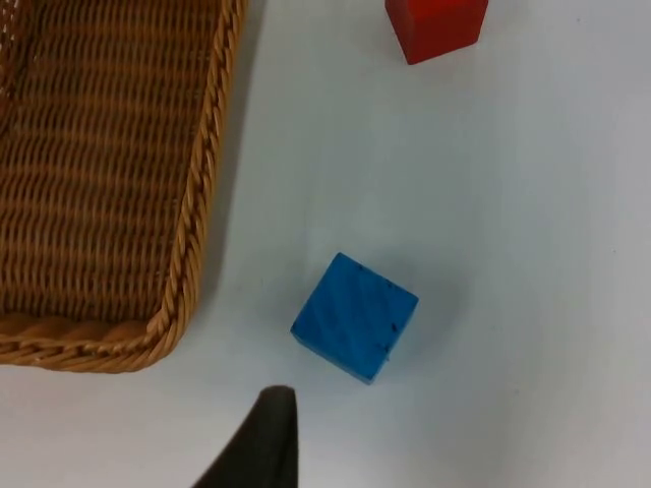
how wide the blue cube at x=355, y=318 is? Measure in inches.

2.0 inches

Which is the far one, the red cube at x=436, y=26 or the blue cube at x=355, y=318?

The red cube

